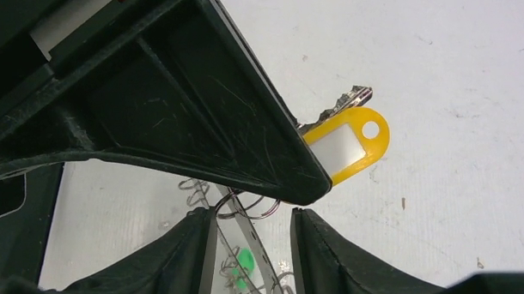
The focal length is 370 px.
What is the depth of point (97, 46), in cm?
10.7
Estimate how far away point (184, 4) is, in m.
0.11
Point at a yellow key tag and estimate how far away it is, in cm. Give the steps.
Pixel: (347, 141)
Edges: (318, 160), (385, 121)
Size in pixels = √((385 − 318)² + (160 − 121)²) = 78 px
Real size ≈ 2.7 cm
Distance from the camera = focal length × real size ÷ size in pixels = 370 × 2.7 ÷ 78 = 12.8 cm
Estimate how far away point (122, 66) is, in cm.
11.9
